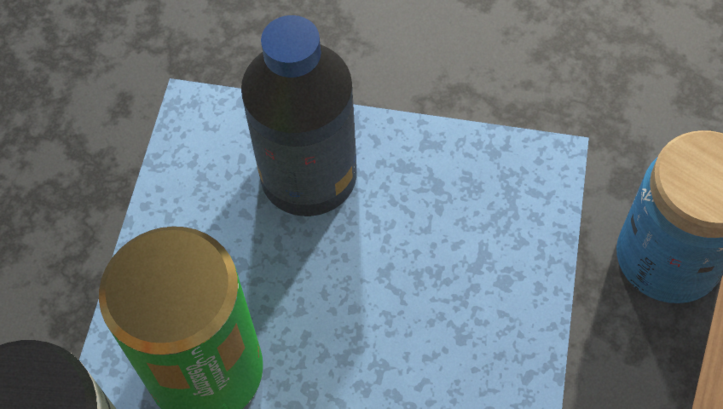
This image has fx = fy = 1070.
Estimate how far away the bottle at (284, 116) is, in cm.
58.0
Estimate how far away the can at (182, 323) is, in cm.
50.7
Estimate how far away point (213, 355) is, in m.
0.511
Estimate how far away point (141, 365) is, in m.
0.515
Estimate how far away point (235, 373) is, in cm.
54.9
